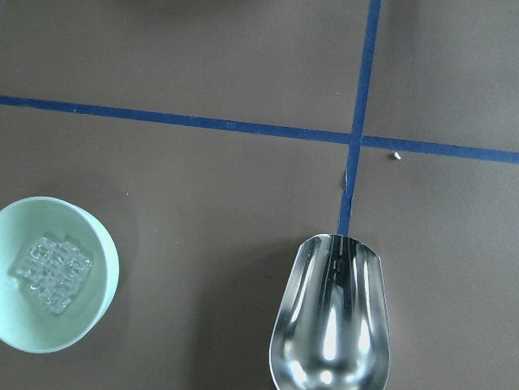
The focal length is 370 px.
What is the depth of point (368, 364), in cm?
30.7
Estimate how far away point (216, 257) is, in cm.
36.3
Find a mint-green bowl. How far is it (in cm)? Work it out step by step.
Pixel: (29, 328)
Edge pixels: (59, 200), (59, 349)
Span in the image = 349 - 200 = 149 px
Real span: about 13.4 cm
Depth = focal length * real span / span in the image = 370 * 13.4 / 149 = 33.3 cm
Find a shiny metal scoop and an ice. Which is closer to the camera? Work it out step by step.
Shiny metal scoop: pixel (330, 336), depth: about 31.6 cm
Ice: pixel (54, 267), depth: about 37.5 cm
Comparison: 31.6 < 37.5
Closer to the camera: shiny metal scoop
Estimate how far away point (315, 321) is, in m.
0.319
